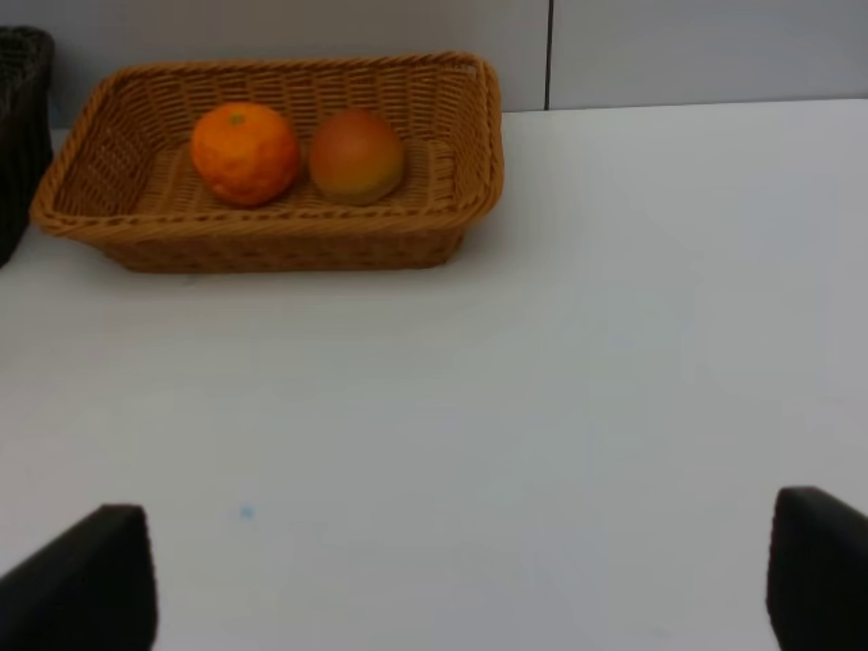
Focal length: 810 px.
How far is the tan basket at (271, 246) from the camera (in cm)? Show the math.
Actual size ~ 30.0 cm
Opposite edges: (46, 174), (502, 158)
Apparent size = sqrt((502 - 46)**2 + (174 - 158)**2) = 456 px
Depth = focal length * actual size / apparent size = 810 * 30.0 / 456 = 53.3 cm
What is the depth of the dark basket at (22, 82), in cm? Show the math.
Actual size ~ 14.9 cm
Opposite edges: (27, 27), (27, 228)
Apparent size = 228 - 27 = 201 px
Depth = focal length * actual size / apparent size = 810 * 14.9 / 201 = 60.0 cm
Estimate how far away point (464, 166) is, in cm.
59.4
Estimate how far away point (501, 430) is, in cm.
46.6
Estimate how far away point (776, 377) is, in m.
0.48
